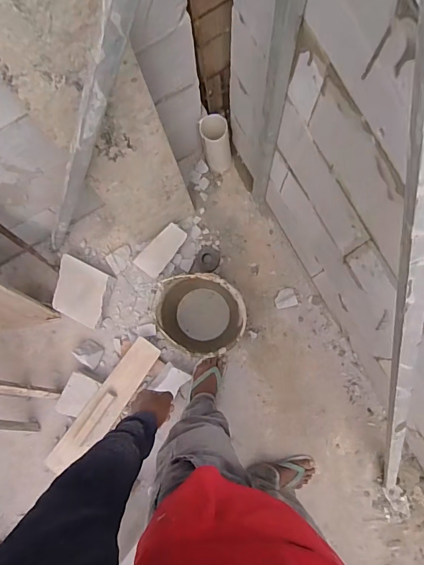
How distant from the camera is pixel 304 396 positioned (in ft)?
4.45

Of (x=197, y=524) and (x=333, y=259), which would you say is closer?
(x=197, y=524)

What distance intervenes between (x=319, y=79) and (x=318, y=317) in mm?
827

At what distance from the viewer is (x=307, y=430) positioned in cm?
134.0

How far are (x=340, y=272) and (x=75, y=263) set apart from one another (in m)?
0.86

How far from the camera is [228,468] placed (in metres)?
0.61

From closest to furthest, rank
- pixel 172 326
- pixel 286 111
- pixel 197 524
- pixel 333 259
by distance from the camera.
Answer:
pixel 197 524, pixel 286 111, pixel 333 259, pixel 172 326

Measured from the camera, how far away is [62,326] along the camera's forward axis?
4.610 ft

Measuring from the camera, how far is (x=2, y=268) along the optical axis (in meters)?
1.45

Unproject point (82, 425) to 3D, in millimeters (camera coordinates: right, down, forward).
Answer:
(-438, 487, 1267)

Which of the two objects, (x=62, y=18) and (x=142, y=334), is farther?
(x=142, y=334)

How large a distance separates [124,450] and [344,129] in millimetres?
658

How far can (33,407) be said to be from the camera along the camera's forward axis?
136.9 centimetres

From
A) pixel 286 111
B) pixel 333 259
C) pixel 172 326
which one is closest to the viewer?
pixel 286 111

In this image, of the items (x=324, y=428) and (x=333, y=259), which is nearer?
(x=333, y=259)

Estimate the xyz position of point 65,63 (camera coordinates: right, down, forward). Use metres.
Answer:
(-0.264, -0.386, 0.756)

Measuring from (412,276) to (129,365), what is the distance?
3.336ft

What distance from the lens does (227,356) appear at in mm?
1364

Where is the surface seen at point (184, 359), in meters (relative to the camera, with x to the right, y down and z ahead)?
(-0.099, 0.283, 1.374)

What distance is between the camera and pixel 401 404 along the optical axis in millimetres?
794

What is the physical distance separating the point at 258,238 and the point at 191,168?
339mm

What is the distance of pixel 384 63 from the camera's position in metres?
0.57

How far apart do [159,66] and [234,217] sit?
575mm
